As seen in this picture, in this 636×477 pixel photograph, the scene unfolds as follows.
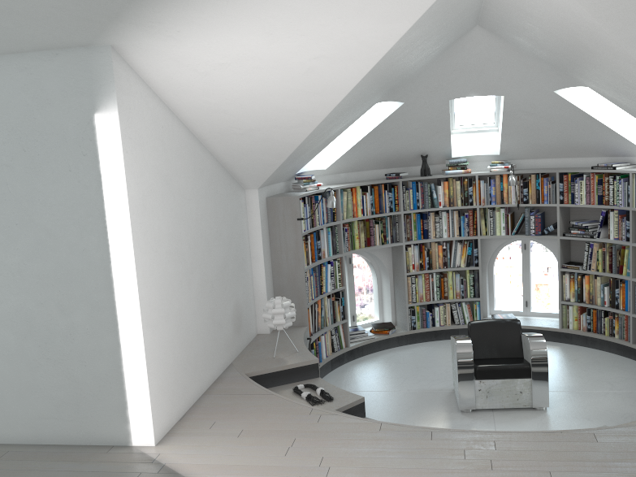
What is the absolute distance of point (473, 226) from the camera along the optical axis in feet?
29.0

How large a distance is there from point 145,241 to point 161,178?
54 centimetres

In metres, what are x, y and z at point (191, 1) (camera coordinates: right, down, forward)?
(-0.70, -1.30, 3.96)

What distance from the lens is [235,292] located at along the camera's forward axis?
21.9 ft

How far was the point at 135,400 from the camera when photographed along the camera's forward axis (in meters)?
4.77

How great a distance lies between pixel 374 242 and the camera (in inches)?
341

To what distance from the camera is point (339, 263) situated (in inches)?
323

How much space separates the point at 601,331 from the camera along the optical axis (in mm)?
8236

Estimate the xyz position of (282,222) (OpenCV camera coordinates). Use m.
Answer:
(-0.37, -0.17, 7.38)

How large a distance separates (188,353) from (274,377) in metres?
1.06

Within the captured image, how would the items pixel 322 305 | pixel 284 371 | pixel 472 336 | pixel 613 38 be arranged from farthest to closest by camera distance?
pixel 322 305 → pixel 472 336 → pixel 284 371 → pixel 613 38

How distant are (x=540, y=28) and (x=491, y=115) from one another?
647 inches

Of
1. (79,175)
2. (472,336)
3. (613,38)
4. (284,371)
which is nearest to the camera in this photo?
(613,38)

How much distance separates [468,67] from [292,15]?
3596 millimetres

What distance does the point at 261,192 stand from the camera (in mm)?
7236

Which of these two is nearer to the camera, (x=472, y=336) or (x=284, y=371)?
(x=284, y=371)

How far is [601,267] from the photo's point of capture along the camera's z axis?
26.5 feet

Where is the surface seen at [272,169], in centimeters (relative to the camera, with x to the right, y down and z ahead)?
(-41, -63, 655)

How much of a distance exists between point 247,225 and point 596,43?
368 cm

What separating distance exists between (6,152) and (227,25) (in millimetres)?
1701

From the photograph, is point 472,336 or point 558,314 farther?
point 558,314

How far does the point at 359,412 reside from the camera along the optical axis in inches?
231

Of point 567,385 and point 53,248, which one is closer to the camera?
point 53,248
